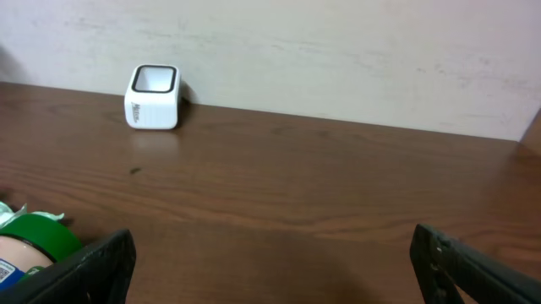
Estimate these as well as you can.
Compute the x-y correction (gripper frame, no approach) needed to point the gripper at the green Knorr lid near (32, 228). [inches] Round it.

left by 7 in / down by 3 in

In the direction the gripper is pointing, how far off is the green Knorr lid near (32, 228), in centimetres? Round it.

10 cm

